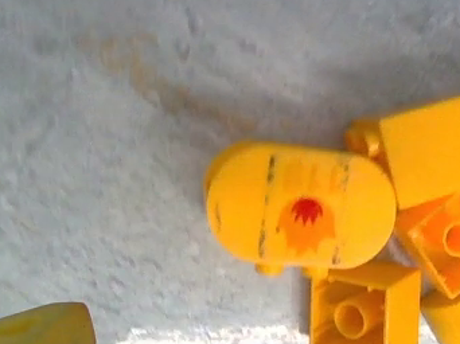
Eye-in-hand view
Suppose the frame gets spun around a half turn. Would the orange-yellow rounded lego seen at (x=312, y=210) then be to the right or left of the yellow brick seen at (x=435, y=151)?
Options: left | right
right
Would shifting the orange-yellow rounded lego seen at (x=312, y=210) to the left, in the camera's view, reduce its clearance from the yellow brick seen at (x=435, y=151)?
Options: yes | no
no
